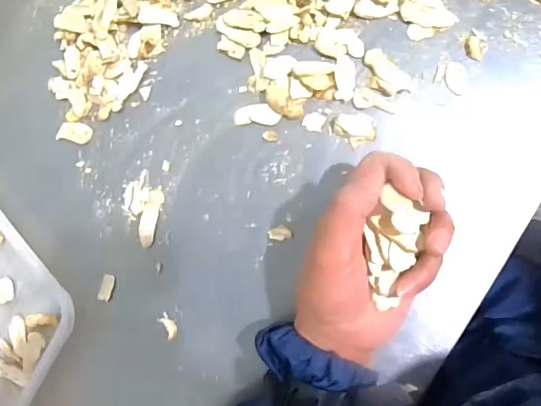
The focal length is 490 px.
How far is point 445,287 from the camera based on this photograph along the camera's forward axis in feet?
1.116

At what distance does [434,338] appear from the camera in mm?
340

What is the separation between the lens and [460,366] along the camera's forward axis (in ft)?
1.156

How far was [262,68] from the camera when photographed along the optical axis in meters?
0.378

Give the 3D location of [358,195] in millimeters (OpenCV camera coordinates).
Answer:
(50, -4, 275)

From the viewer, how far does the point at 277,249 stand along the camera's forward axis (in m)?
0.369

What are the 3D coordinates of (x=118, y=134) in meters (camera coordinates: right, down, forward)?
(-0.131, -0.059, 0.403)

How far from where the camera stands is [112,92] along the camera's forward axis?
15.92 inches

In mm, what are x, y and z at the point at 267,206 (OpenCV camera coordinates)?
(-2, 3, 374)

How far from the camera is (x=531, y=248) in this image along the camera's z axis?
0.468m

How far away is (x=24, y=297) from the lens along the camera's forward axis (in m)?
0.403

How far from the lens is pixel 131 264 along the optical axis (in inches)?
15.38
